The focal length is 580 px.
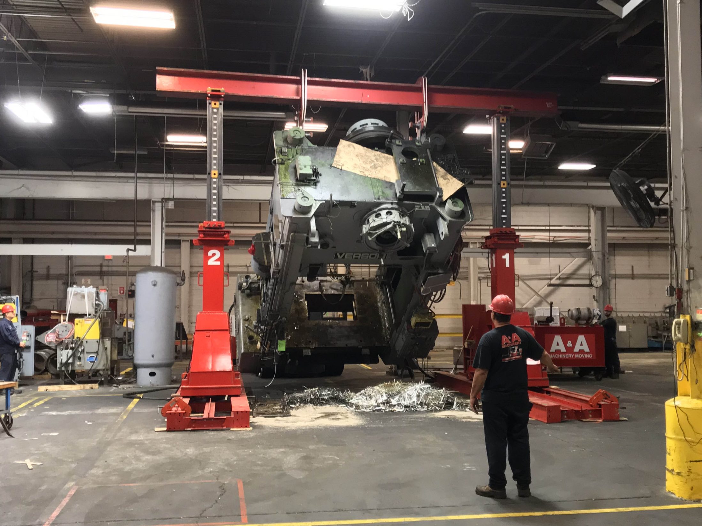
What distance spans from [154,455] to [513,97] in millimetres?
7503

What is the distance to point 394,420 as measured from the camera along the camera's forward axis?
7.62 m

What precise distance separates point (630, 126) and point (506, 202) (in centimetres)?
581

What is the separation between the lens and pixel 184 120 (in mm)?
14533

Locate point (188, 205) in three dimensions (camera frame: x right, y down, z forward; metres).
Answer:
(-5.55, -1.98, 20.02)

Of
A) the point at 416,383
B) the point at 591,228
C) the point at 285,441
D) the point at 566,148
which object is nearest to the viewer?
the point at 285,441

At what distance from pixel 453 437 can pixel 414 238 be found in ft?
9.10

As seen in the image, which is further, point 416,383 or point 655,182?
point 655,182

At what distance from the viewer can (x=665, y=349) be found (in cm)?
2051

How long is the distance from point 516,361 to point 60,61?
11148 millimetres

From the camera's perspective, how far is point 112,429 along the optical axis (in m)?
7.30

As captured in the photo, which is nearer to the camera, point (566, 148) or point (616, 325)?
point (616, 325)

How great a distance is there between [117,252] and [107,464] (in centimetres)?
954

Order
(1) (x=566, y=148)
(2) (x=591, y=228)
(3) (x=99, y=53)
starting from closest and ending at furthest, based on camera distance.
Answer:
(3) (x=99, y=53) → (1) (x=566, y=148) → (2) (x=591, y=228)

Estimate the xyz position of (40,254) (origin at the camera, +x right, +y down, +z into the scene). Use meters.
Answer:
(-7.62, -0.21, 14.46)

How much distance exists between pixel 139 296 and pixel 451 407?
6.70m

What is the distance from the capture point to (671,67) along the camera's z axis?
203 inches

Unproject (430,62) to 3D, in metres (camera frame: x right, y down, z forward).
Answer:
(1.58, -4.01, 11.59)

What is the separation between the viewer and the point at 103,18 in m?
9.28

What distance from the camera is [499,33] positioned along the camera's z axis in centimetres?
1023

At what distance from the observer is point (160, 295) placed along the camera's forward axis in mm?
11721

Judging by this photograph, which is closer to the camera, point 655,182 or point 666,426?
point 666,426

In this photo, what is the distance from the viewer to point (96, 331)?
40.8ft
